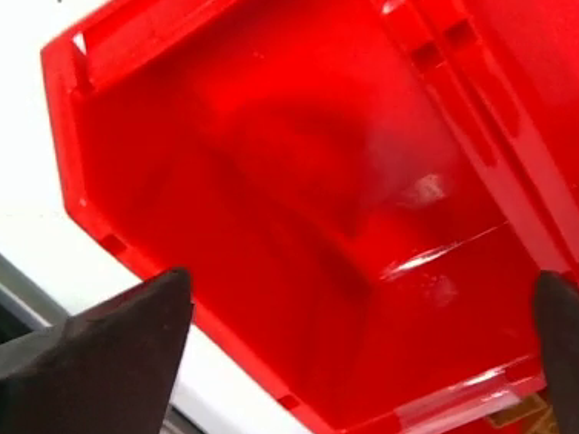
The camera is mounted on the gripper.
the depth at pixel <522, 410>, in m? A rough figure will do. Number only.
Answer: 0.31
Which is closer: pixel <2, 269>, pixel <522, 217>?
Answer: pixel <522, 217>
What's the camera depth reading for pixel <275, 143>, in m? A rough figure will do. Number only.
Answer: 0.25
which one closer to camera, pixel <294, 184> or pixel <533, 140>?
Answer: pixel <533, 140>
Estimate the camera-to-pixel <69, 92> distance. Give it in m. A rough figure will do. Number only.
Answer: 0.20
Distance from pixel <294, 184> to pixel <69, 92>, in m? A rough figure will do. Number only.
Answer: 0.10
